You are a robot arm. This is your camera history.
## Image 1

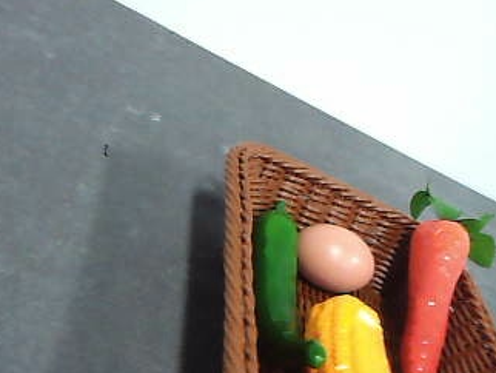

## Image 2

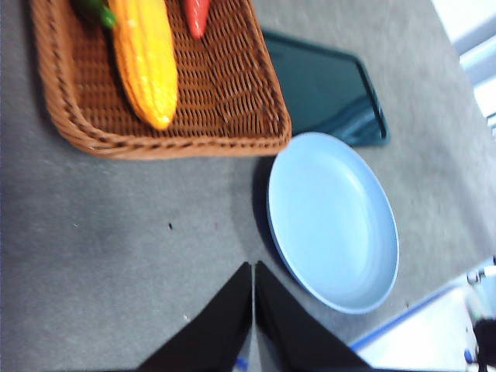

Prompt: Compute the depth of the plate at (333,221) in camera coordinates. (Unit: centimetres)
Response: In this image, the depth of the plate at (333,221) is roughly 41.7 cm.

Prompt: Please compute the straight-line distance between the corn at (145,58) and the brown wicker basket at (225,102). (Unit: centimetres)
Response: Taking depth into account, the corn at (145,58) and the brown wicker basket at (225,102) are 10.1 cm apart.

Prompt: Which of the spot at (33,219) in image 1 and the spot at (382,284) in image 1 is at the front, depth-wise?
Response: Comparing how far the spot at (33,219) in image 1 and the spot at (382,284) in image 1 are from the camera, the nearer is the spot at (33,219) in image 1.

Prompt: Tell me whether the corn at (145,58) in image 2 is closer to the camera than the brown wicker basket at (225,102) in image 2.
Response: yes

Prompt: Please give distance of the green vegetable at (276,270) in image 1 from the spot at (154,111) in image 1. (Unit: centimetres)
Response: The real-world distance between the green vegetable at (276,270) in image 1 and the spot at (154,111) in image 1 is approximately 23.7 cm.

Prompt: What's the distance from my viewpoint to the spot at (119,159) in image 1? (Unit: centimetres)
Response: The range from the camera to the spot at (119,159) in image 1 is 51.5 cm.

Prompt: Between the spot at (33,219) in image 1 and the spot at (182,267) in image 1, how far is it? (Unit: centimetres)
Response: The Euclidean distance from the spot at (182,267) in image 1 to the spot at (33,219) in image 1 measures 9.2 cm.

